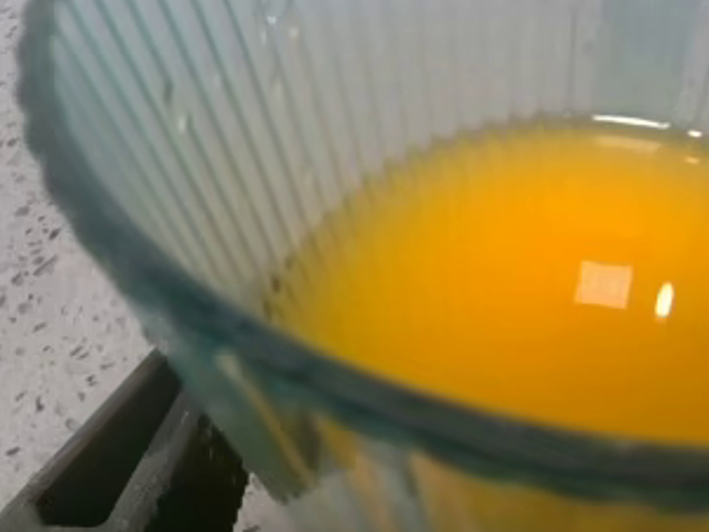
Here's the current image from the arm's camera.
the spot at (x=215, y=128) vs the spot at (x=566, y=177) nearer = spot at (x=215, y=128)
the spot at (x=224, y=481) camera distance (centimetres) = 9.4
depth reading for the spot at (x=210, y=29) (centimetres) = 10.3
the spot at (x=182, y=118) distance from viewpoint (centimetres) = 9.8
